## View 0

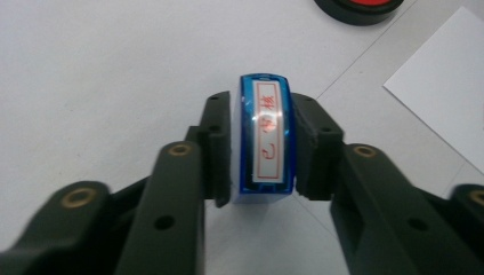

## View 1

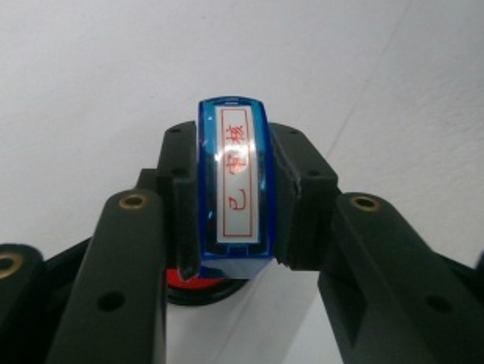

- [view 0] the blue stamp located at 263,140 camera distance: 9.4 cm
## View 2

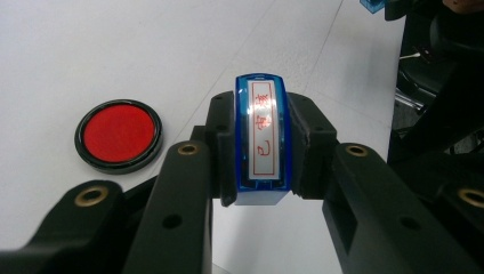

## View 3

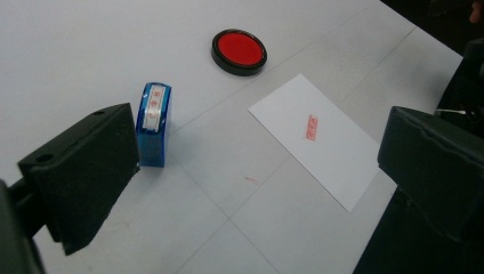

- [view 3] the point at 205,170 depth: 21.7 cm
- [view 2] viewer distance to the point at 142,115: 21.7 cm
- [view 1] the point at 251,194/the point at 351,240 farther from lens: the point at 251,194
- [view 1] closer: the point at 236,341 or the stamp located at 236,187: the stamp located at 236,187
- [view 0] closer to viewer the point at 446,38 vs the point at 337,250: the point at 337,250
